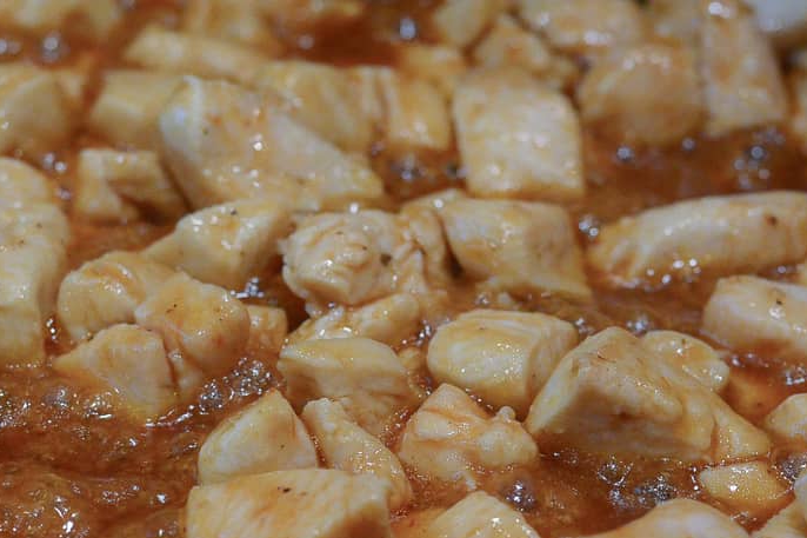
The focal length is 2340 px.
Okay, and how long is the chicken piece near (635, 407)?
Probably 39 mm.
